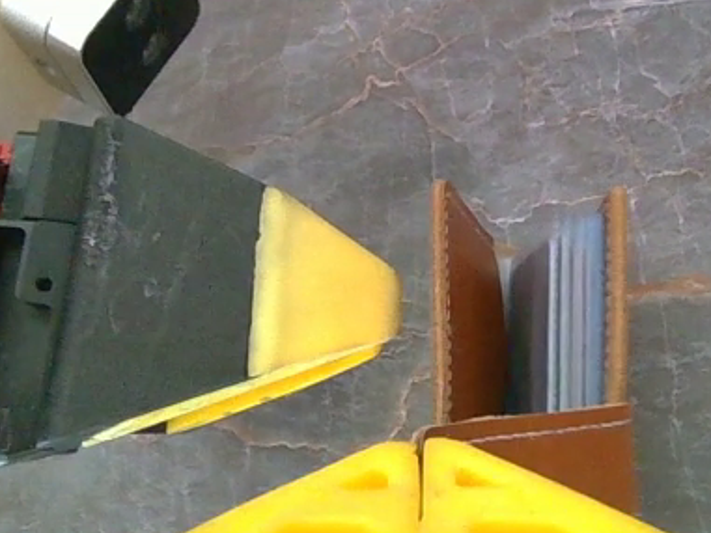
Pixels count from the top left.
Query: For this image, determine the depth of the spot at x=663, y=19. Measure in centimeters. Use a full sentence.
Result: As far as I can tell, the spot at x=663, y=19 is 20.4 centimetres from the camera.
Query: Tell me the distance between the spot at x=116, y=364 and the spot at x=691, y=248. Measure in centimeters. Use a full sentence.
Result: The distance from the spot at x=116, y=364 to the spot at x=691, y=248 is 14.5 centimetres.
Query: Estimate how far from the lens the spot at x=691, y=248 is. Measure in centimeters. Use a full sentence.
Result: The camera is separated from the spot at x=691, y=248 by 18.9 centimetres.
Query: Range to the spot at x=211, y=58, in centimeters? Use a full sentence.
Result: Seen from the camera, the spot at x=211, y=58 lies at a depth of 30.8 centimetres.
Query: Give the depth of the spot at x=125, y=291 relative to the camera. Measure in centimeters. Use a full sentence.
Result: The spot at x=125, y=291 appears at a camera distance of 13.4 centimetres.
